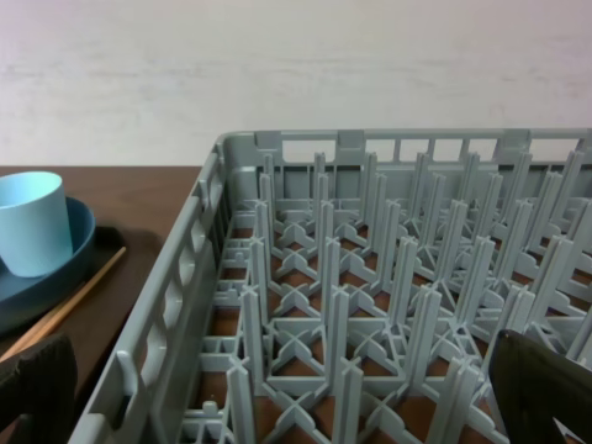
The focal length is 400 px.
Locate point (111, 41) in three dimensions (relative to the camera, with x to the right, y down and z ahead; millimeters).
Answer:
(-249, -245, 531)

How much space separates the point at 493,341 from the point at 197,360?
0.219m

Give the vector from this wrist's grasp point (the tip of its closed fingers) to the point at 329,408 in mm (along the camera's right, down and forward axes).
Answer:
(25, 89, 170)

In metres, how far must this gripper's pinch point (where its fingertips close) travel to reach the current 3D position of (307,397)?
0.187

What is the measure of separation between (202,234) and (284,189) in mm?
158

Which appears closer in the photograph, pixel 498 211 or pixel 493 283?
pixel 493 283

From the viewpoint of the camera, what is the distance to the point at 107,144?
0.606 metres

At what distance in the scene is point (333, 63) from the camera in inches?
21.20

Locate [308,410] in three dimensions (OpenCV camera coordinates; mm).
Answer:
(8, 124, 263)

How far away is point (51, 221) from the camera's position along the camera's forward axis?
344 millimetres

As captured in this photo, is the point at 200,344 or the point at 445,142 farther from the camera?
the point at 445,142

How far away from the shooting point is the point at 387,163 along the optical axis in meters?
0.465

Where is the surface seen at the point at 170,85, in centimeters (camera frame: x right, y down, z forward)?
(-17.7, -19.2, 55.8)

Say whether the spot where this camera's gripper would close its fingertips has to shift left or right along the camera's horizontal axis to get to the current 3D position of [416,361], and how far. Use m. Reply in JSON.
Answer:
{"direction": "right", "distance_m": 0.081}

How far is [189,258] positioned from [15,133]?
499mm

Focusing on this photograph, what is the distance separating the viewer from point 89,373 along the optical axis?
28.7 cm

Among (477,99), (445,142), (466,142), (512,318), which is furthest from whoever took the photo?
(477,99)

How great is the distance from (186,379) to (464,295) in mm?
211

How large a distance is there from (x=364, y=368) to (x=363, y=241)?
0.546 feet

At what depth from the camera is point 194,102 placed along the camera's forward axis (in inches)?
22.42

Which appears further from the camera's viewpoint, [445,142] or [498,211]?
[445,142]

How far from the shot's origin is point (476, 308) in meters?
0.310

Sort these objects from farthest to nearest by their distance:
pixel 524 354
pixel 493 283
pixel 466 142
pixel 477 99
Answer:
pixel 477 99 > pixel 466 142 > pixel 493 283 > pixel 524 354

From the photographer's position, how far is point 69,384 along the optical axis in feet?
0.284

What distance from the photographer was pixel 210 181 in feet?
1.164

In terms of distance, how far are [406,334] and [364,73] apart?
37.5 centimetres

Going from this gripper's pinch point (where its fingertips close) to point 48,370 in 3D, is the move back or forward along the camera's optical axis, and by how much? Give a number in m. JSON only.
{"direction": "back", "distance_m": 0.017}
